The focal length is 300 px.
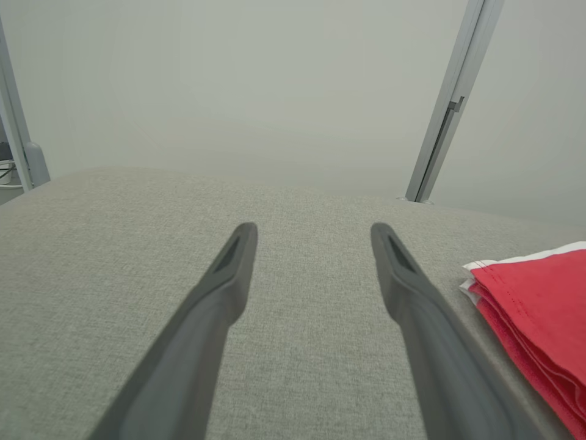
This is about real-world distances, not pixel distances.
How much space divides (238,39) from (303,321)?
60.9 centimetres

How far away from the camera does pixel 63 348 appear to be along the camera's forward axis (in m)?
0.206

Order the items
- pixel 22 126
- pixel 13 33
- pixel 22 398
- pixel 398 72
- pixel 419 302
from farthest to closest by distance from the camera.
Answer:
pixel 22 126 > pixel 13 33 > pixel 398 72 > pixel 22 398 > pixel 419 302

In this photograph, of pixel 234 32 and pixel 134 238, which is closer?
pixel 134 238

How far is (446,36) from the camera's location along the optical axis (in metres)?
0.563

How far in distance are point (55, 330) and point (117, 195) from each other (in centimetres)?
20.6

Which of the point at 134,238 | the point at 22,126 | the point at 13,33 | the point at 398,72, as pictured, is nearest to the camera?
the point at 134,238

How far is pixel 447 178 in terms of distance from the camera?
71.8cm

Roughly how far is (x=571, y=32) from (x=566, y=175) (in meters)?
0.329

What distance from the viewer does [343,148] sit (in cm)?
70.9

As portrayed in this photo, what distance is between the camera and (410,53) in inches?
23.16

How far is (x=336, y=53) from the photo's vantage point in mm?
608

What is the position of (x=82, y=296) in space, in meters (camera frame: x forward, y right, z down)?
(0.243, -0.161, 0.059)

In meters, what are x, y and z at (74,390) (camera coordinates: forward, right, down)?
(0.186, -0.128, 0.101)

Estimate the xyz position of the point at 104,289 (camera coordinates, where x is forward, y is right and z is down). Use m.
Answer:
(0.249, -0.147, 0.055)

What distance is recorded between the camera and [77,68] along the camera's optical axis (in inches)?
27.39

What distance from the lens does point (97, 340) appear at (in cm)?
21.3

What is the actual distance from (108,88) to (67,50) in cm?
10.9

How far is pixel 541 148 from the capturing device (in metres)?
0.647

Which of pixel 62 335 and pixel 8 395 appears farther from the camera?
pixel 62 335

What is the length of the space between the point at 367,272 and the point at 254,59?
55.0 centimetres

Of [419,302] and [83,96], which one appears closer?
[419,302]

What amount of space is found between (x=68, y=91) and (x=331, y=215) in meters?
0.735
